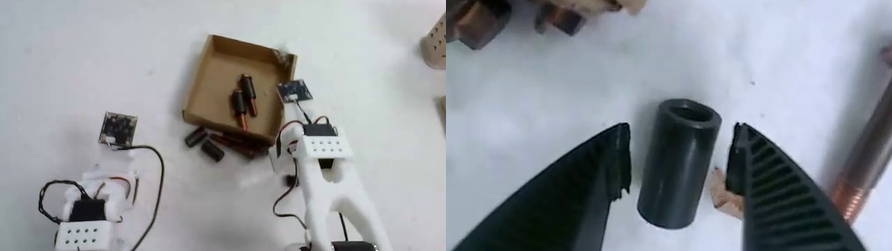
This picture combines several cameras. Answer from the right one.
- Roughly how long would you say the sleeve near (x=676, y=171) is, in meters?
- about 0.040 meters
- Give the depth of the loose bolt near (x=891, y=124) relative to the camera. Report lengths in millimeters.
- about 140 millimeters
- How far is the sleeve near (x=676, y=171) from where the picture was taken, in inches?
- about 5.4 inches
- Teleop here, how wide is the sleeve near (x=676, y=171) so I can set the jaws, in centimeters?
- about 1.9 centimeters
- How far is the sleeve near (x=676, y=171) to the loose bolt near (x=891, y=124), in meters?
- about 0.066 meters
